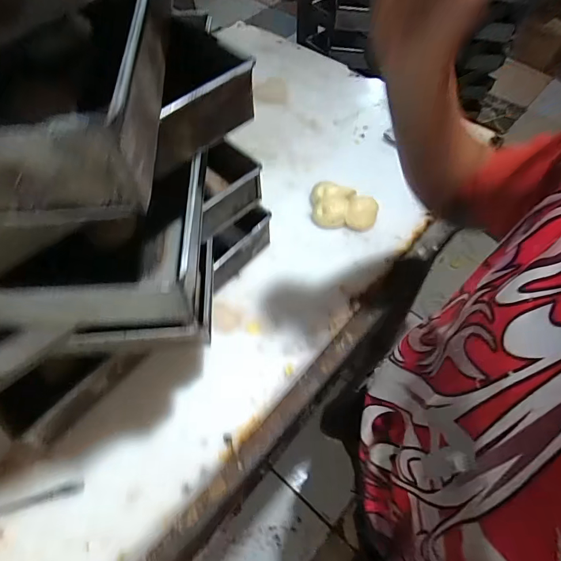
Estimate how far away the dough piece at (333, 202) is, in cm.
65.6
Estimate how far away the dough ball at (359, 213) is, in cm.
64.3
